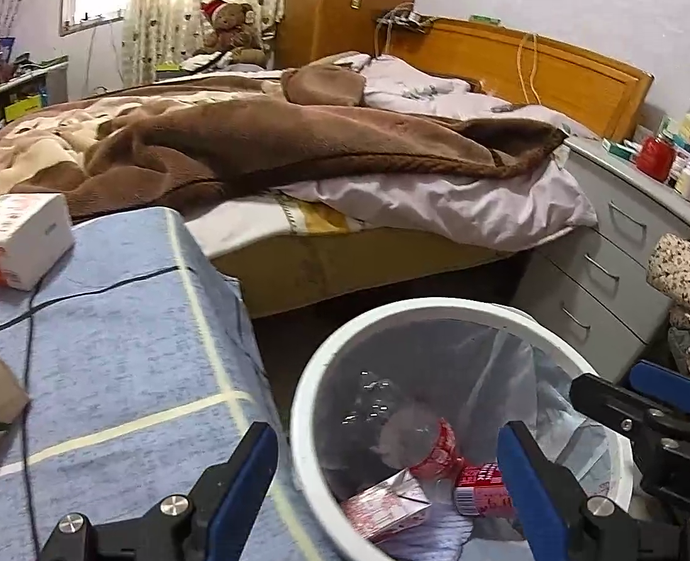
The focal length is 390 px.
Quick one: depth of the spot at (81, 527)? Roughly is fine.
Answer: roughly 6 cm
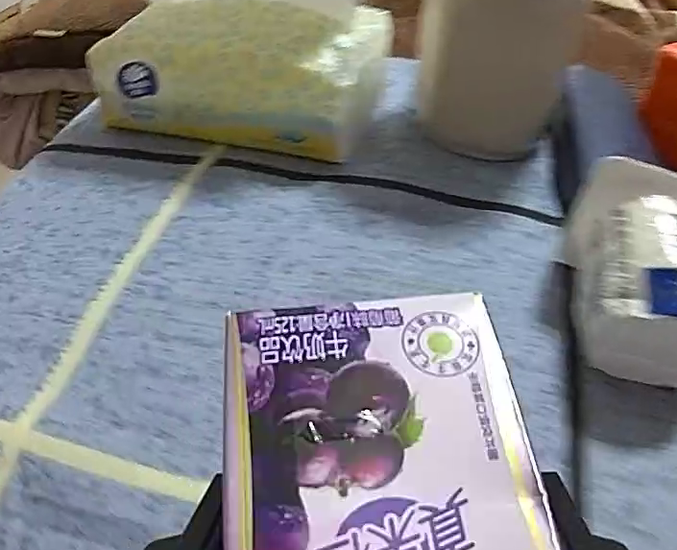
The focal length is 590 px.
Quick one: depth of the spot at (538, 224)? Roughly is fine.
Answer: roughly 25 cm
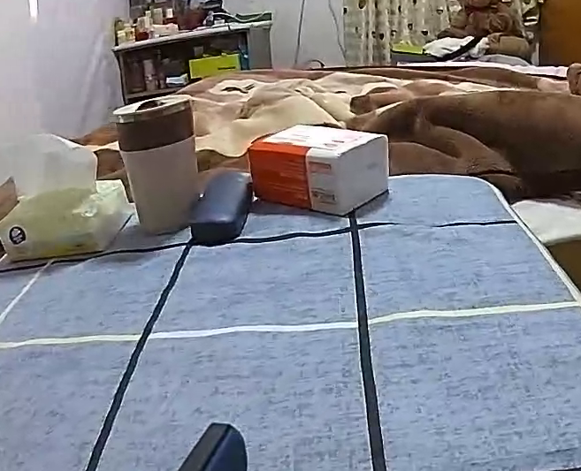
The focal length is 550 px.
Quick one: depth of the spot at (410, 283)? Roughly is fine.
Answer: roughly 40 cm
